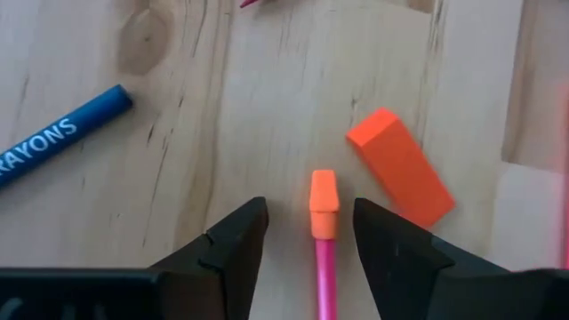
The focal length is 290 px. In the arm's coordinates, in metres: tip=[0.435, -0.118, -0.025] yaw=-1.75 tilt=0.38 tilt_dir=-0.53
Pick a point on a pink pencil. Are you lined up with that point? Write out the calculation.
Pink pencil: pixel (324, 267)
Spot straight below the gripper: (313, 212)
Offset right in the picture ≈ -0.002 m
Offset up in the picture ≈ -0.014 m
Picture right, in the arm's axes = (cos(yaw), sin(yaw)) = (cos(-1.75), sin(-1.75)) = (-0.178, -0.984)
Picture up, in the arm's axes = (-sin(yaw), cos(yaw)) = (0.984, -0.178)
Move = offset right × picture right + offset up × picture up = -0.002 × (-0.178, -0.984) + (-0.014) × (0.984, -0.178) = (-0.013, 0.004) m
Target = tip + move = (0.435, -0.118) + (-0.013, 0.004) = (0.422, -0.114) m
Distance to move = √((-0.013)² + 0.004²) = 0.014 m
Lined up (within 0.02 m)? 0.014 < 0.02, so yes
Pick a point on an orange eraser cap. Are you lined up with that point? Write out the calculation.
Orange eraser cap: pixel (324, 203)
Spot straight below the gripper: (313, 212)
Offset right in the picture ≈ -0.001 m
Offset up in the picture ≈ 0.007 m
Picture right, in the arm's axes = (cos(yaw), sin(yaw)) = (cos(-1.75), sin(-1.75)) = (-0.178, -0.984)
Picture up, in the arm's axes = (-sin(yaw), cos(yaw)) = (0.984, -0.178)
Move = offset right × picture right + offset up × picture up = -0.001 × (-0.178, -0.984) + 0.007 × (0.984, -0.178) = (0.007, 0.000) m
Target = tip + move = (0.435, -0.118) + (0.007, 0.000) = (0.442, -0.118) m
Distance to move = √(0.007² + 0.000²) = 0.007 m
Lined up (within 0.02 m)? 0.007 < 0.02, so yes
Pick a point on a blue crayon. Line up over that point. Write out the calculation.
Blue crayon: pixel (58, 138)
Spot straight below the gripper: (313, 212)
Offset right in the picture ≈ -0.077 m
Offset up in the picture ≈ 0.026 m
Picture right, in the arm's axes = (cos(yaw), sin(yaw)) = (cos(-1.75), sin(-1.75)) = (-0.178, -0.984)
Picture up, in the arm's axes = (-sin(yaw), cos(yaw)) = (0.984, -0.178)
Move = offset right × picture right + offset up × picture up = -0.077 × (-0.178, -0.984) + 0.026 × (0.984, -0.178) = (0.039, 0.071) m
Target = tip + move = (0.435, -0.118) + (0.039, 0.071) = (0.474, -0.047) m
Distance to move = √(0.039² + 0.071²) = 0.081 m
Lined up before moving (within 0.02 m)? 0.081 ≥ 0.02, so no
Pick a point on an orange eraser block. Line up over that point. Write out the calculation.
Orange eraser block: pixel (400, 167)
Spot straight below the gripper: (313, 212)
Offset right in the picture ≈ 0.026 m
Offset up in the picture ≈ 0.017 m
Picture right, in the arm's axes = (cos(yaw), sin(yaw)) = (cos(-1.75), sin(-1.75)) = (-0.178, -0.984)
Picture up, in the arm's axes = (-sin(yaw), cos(yaw)) = (0.984, -0.178)
Move = offset right × picture right + offset up × picture up = 0.026 × (-0.178, -0.984) + 0.017 × (0.984, -0.178) = (0.012, -0.029) m
Target = tip + move = (0.435, -0.118) + (0.012, -0.029) = (0.447, -0.147) m
Distance to move = √(0.012² + (-0.029)²) = 0.031 m
Lined up before moving (within 0.02 m)? 0.031 ≥ 0.02, so no
